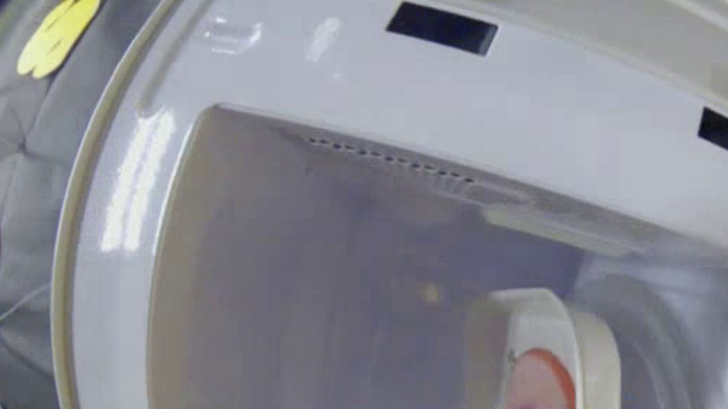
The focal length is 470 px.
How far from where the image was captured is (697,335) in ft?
0.454

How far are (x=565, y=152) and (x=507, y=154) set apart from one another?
0.014m

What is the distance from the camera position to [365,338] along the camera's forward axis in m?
0.373

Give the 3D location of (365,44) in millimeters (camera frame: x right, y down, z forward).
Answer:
(-4, -44, 107)

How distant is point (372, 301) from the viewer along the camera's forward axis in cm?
37.8

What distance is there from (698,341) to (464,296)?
24.2 centimetres

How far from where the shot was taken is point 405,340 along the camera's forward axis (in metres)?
0.377

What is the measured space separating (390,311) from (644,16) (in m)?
0.340

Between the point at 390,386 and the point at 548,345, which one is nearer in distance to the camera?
the point at 548,345

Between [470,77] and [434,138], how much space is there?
0.062ft

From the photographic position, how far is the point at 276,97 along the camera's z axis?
0.110 m

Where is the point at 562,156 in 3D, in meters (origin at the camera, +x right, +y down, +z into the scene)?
(0.045, -0.014, 0.098)

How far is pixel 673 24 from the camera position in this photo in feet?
0.235

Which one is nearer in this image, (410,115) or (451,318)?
(410,115)

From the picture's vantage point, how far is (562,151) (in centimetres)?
9.9

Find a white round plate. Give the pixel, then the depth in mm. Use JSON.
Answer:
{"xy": [598, 384], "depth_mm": 112}

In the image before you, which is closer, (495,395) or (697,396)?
(697,396)

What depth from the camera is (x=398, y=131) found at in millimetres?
104
